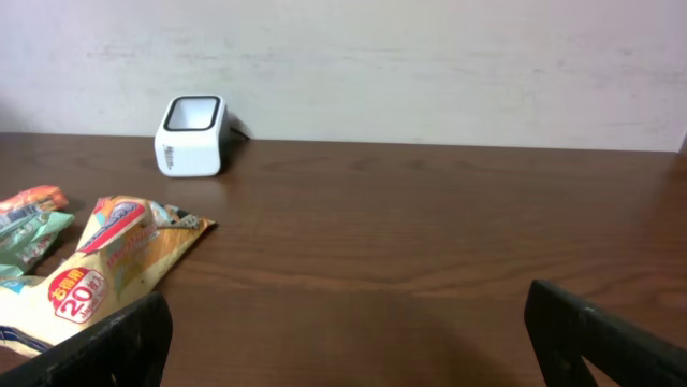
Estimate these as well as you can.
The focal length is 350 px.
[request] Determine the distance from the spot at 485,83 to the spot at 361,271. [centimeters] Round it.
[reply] 39 centimeters
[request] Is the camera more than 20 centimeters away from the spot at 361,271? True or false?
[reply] true
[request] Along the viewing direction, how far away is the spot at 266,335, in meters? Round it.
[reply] 0.28 meters
